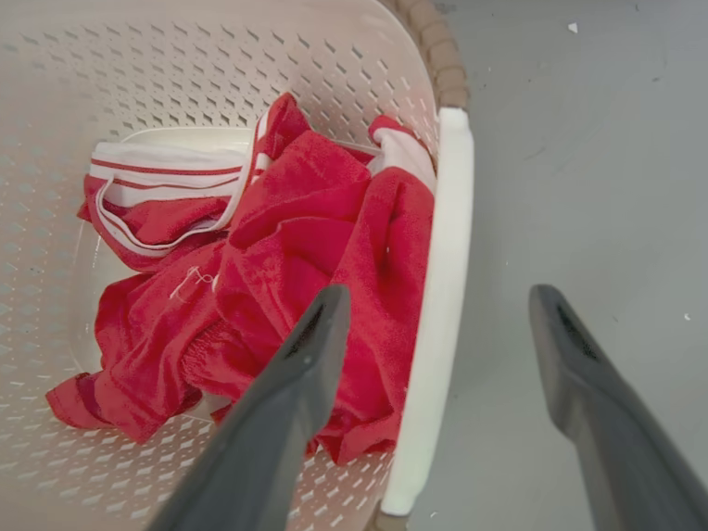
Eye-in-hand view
Find the distance between the red garment at x=284, y=248 and the camera. Round it. About 0.21 metres
Tell me how far it is between pixel x=619, y=36 and the red garment at x=284, y=248. Round it. About 0.27 metres
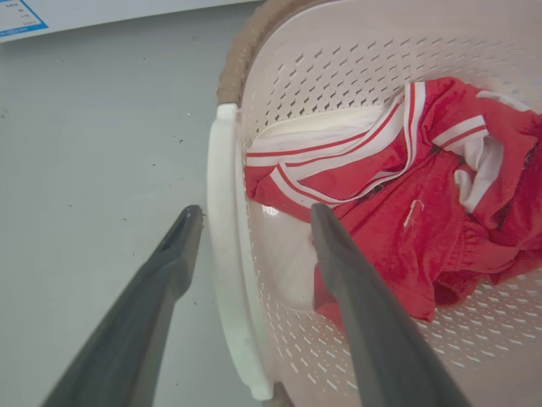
Find the distance between pixel x=126, y=135 and the camera. Round it. About 0.28 metres
Tell me how far it is between pixel x=151, y=174 and the red garment at x=411, y=237. Round it. About 0.25 metres
